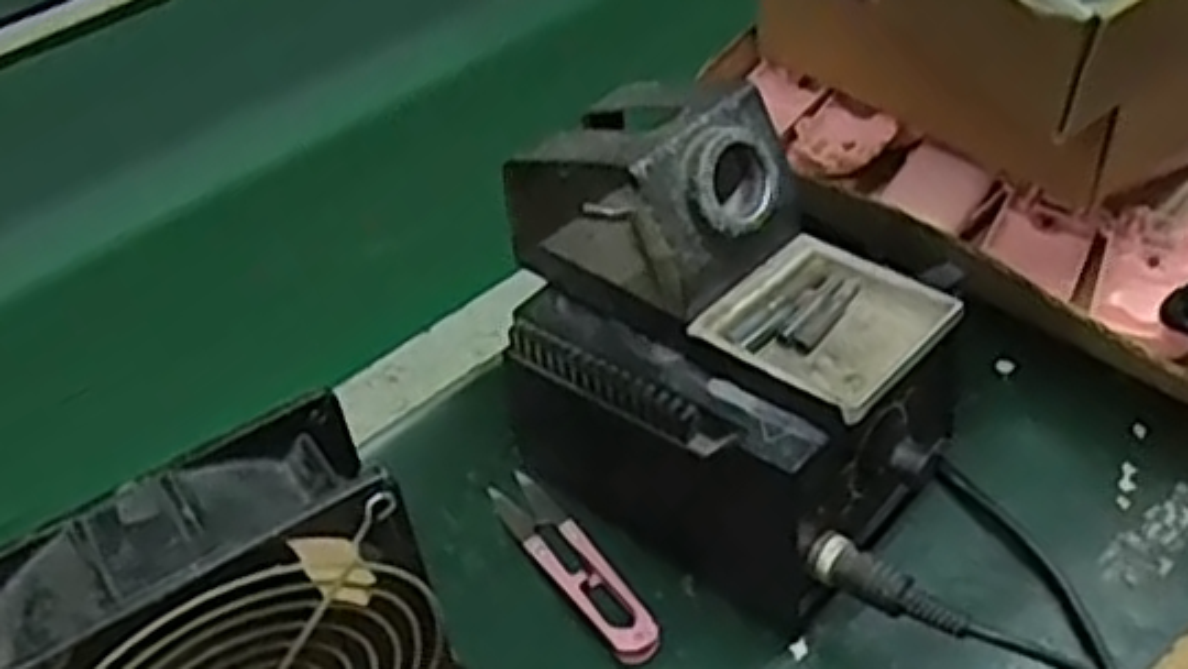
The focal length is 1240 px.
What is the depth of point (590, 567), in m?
0.485
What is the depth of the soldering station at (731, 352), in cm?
47.0
